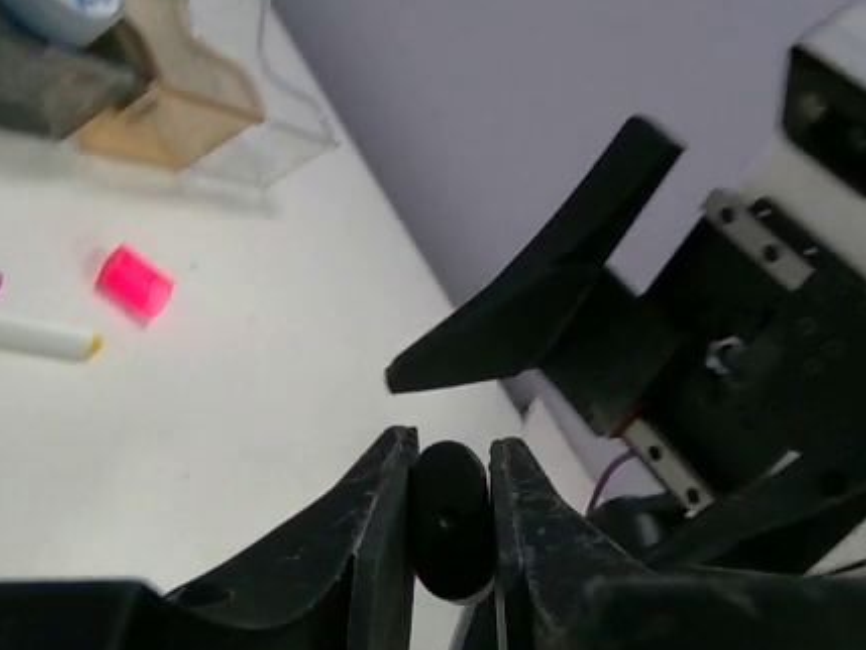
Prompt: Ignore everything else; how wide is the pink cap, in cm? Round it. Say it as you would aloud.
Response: Three centimetres

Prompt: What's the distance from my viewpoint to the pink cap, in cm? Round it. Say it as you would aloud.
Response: Thirty-eight centimetres

